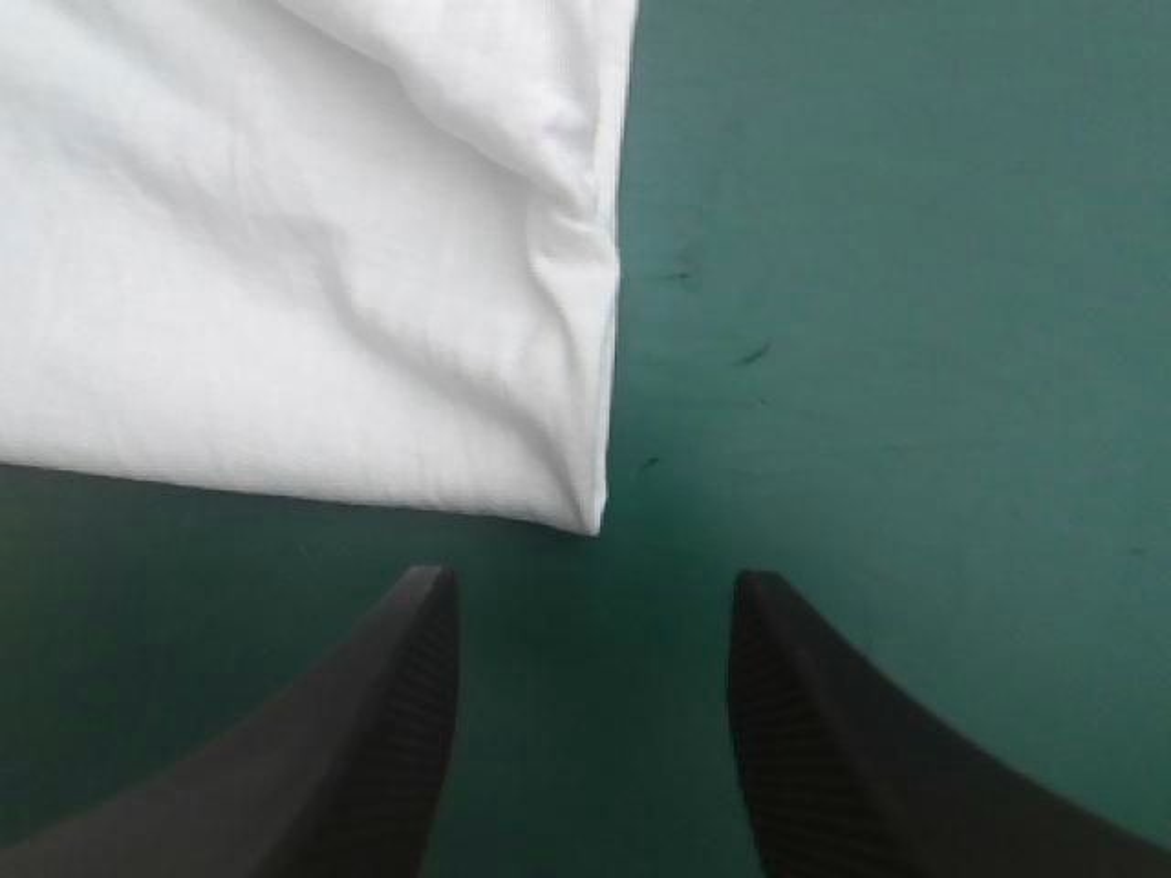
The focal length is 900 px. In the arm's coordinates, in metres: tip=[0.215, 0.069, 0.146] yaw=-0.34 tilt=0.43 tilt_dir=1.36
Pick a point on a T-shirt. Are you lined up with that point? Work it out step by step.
T-shirt: pixel (577, 491)
Going straight down, the gripper lands at: (606, 568)
Error right in the picture ≈ -0.006 m
Error up in the picture ≈ 0.017 m
Picture right, in the arm's axes = (cos(yaw), sin(yaw)) = (cos(-0.34), sin(-0.34)) = (0.943, -0.333)
Picture up, in the arm's axes = (-sin(yaw), cos(yaw)) = (0.333, 0.943)
Move = error right × picture right + error up × picture up = -0.006 × (0.943, -0.333) + 0.017 × (0.333, 0.943) = (0.000, 0.018) m
Goal = tip + move = (0.215, 0.069) + (0.000, 0.018) = (0.215, 0.087) m
Distance to move = √(0.000² + 0.018²) = 0.018 m
Lined up (within 0.02 m)? 0.018 < 0.02, so yes
